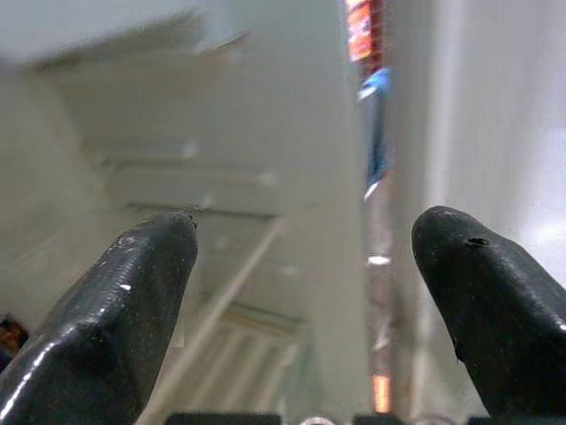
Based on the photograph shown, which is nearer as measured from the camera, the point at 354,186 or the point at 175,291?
the point at 175,291

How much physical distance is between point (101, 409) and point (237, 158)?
29.1cm

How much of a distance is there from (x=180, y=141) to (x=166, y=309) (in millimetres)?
294

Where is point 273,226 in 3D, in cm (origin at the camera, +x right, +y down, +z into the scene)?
(-1.0, 1.3, 36.1)

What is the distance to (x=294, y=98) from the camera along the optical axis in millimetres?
279

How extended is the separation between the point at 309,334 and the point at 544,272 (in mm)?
438

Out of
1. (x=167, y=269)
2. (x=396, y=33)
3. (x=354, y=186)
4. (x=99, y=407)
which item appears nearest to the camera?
(x=99, y=407)

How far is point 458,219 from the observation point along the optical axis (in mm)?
90

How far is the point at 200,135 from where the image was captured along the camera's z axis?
33.7 cm

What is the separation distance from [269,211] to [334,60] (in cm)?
16.6

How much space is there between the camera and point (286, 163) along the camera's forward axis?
0.323 m

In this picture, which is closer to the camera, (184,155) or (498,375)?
(498,375)

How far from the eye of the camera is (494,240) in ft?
0.250

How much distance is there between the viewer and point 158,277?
76mm

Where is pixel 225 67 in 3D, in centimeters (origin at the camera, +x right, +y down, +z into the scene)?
(-4.5, -11.4, 28.0)

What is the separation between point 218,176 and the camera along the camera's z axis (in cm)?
36.2

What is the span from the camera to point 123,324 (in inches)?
2.44

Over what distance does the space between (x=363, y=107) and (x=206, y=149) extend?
0.156m

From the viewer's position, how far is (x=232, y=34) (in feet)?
0.857

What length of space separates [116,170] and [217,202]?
0.431 feet

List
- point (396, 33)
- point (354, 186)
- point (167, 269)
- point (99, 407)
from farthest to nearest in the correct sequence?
1. point (354, 186)
2. point (396, 33)
3. point (167, 269)
4. point (99, 407)

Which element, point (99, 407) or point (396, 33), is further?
point (396, 33)

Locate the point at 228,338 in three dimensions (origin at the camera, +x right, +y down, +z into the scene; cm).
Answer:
(-7.0, 16.1, 45.8)
